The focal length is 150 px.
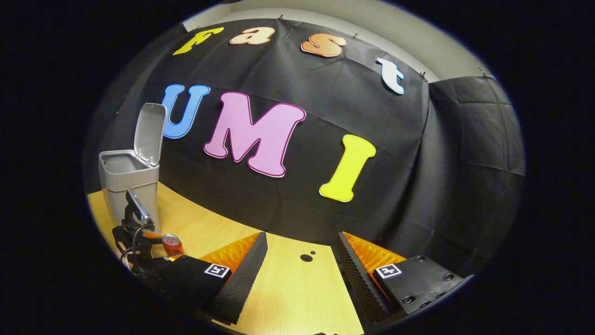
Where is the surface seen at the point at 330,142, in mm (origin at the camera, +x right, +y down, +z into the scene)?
(132, -134, 582)

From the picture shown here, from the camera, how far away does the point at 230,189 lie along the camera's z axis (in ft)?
1.96

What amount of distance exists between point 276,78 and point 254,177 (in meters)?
0.48

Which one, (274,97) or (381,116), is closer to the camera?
(274,97)

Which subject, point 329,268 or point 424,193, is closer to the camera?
point 329,268

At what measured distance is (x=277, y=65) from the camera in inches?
18.89

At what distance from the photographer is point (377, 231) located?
716 millimetres

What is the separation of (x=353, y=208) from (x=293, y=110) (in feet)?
1.86

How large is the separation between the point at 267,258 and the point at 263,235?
45.1 centimetres

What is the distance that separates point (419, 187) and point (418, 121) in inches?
16.59

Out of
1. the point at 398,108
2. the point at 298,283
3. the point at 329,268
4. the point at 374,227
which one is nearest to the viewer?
the point at 298,283

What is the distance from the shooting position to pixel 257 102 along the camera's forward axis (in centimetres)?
50.9

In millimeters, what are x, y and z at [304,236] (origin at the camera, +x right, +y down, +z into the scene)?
(30, 370, 682)

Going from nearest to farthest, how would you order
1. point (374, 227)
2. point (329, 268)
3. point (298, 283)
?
point (298, 283), point (329, 268), point (374, 227)

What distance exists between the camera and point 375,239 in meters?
0.73

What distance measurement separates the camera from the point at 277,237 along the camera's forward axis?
25.31 inches

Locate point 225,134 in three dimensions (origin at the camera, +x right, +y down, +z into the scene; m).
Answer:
(-0.292, -0.168, 0.527)

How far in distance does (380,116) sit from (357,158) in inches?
10.40

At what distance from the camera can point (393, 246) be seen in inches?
23.94

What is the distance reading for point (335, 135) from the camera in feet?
1.89

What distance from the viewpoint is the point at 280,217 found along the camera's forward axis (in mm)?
646

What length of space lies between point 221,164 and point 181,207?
322 millimetres
